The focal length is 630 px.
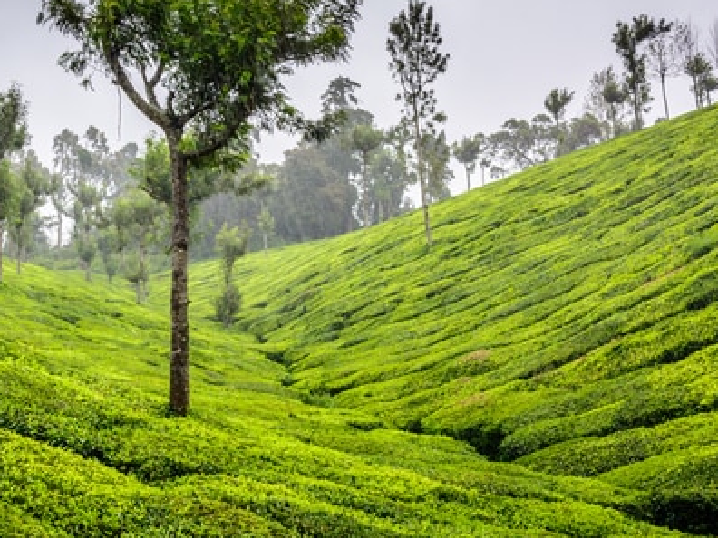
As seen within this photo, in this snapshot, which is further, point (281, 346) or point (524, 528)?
point (281, 346)

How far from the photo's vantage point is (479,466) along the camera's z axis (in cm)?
2196

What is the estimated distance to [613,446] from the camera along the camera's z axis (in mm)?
21587

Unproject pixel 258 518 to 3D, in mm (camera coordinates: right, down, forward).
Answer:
(-2111, 5116, 13065)

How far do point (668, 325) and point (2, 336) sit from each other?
3009 centimetres

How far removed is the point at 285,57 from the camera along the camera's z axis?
22734 millimetres

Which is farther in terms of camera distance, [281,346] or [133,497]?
[281,346]

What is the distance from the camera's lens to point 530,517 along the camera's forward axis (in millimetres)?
16569

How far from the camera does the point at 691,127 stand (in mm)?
66094

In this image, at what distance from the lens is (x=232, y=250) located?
79.0 meters

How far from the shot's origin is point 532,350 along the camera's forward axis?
32572mm

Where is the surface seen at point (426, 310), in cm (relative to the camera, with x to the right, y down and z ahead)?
(505, 309, 4877)

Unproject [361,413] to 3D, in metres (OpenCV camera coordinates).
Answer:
(0.03, 6.85, 30.39)

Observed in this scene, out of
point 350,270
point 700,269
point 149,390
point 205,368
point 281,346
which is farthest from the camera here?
point 350,270

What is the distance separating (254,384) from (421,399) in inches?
392

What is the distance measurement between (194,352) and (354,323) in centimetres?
1453

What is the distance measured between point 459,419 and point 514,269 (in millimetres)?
23798

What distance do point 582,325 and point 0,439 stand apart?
88.1ft

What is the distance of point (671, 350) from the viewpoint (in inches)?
1029

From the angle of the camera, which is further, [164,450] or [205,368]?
[205,368]

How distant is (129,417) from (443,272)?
137ft

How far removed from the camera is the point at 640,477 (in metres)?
19.3

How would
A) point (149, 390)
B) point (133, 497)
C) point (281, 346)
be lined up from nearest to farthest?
point (133, 497)
point (149, 390)
point (281, 346)
